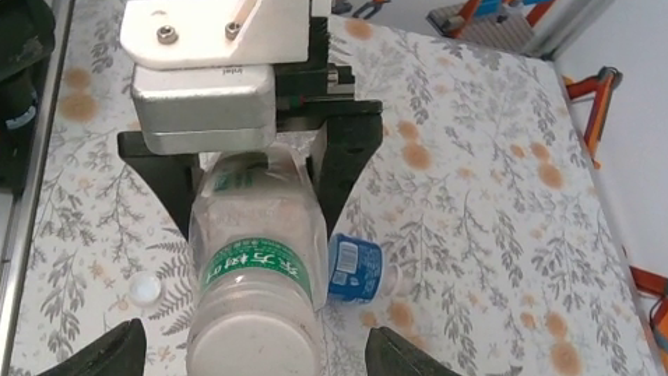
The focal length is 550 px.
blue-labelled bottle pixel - (357, 267)
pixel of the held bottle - (256, 301)
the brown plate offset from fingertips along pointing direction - not in view
